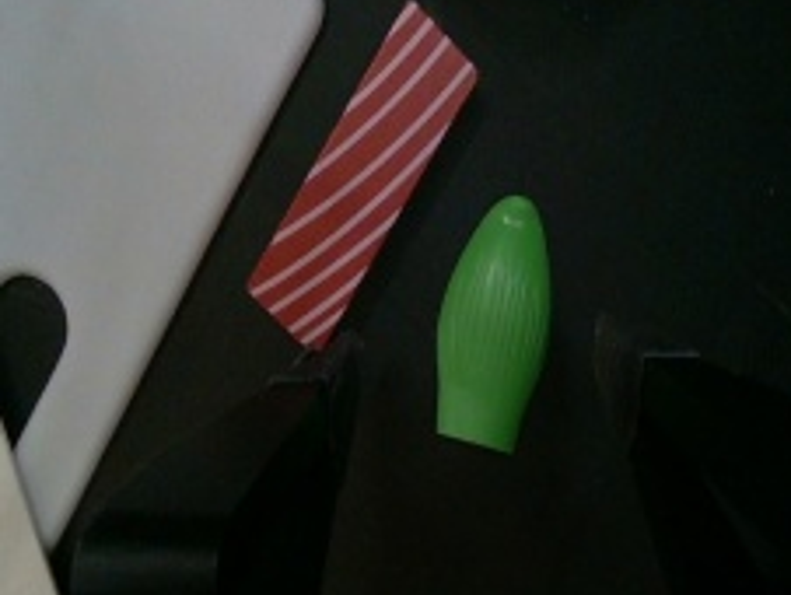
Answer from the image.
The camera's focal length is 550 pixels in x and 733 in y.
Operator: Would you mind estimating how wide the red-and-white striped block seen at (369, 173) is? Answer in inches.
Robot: around 1.0 inches
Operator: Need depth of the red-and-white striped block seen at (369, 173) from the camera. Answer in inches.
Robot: around 6.2 inches
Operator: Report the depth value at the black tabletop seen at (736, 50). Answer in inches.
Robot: around 6.6 inches
